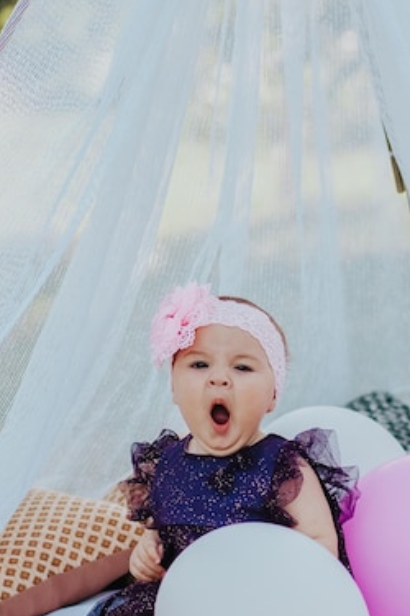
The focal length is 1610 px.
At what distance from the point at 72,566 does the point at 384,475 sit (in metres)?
0.70

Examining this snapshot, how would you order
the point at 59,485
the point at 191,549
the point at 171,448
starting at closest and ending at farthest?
1. the point at 191,549
2. the point at 171,448
3. the point at 59,485

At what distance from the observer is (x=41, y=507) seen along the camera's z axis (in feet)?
11.1

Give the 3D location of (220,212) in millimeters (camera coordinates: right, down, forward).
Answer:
(34, -210, 3539)

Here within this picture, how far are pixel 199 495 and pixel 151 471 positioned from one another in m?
0.15

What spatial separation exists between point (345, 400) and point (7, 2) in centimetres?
904

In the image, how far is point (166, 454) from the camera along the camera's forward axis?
3.00 m

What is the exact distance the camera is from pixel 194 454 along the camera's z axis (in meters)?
2.96

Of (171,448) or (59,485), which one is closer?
(171,448)

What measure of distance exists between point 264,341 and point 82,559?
0.71 meters

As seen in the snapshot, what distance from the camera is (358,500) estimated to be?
9.87 ft

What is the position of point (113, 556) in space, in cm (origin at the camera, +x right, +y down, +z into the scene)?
(-19, 52, 334)

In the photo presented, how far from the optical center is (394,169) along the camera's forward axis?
12.8 feet

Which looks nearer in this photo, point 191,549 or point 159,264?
point 191,549

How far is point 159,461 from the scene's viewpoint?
300 centimetres

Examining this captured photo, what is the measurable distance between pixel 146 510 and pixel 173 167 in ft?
2.30

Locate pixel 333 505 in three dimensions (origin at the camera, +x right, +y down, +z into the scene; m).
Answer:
(0.23, 0.36, 2.89)

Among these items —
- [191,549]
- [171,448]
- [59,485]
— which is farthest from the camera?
[59,485]

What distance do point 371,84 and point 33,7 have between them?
0.95 meters

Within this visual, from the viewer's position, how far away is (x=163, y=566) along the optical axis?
9.58 feet

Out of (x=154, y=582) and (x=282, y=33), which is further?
(x=282, y=33)

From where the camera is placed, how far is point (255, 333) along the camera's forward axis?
9.53 ft

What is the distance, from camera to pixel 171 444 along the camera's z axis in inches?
119
